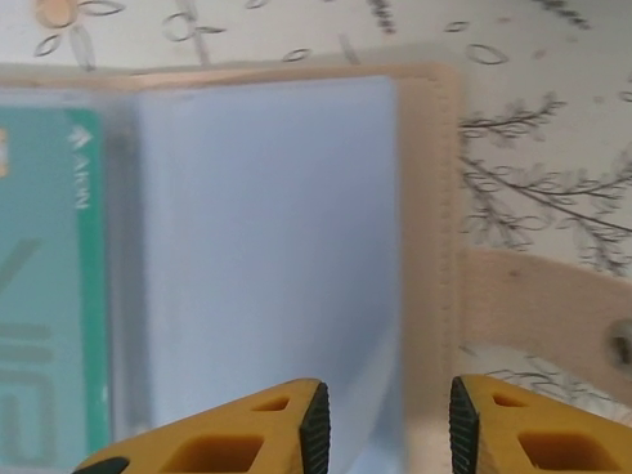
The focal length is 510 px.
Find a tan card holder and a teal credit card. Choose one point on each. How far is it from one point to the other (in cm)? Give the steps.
Tan card holder: pixel (615, 334), depth ≈ 11.0 cm
Teal credit card: pixel (41, 380), depth ≈ 12.1 cm
Difference in the image plane ≈ 13.4 cm
Depth difference = 12.1 - 11.0 = 1.1 cm
Straight-line distance = sqrt(difference in the image plane^2 + depth difference^2) = sqrt(13.4^2 + 1.1^2) = 13.4 cm
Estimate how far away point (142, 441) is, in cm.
6.8
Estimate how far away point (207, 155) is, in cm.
11.9
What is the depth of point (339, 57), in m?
0.118
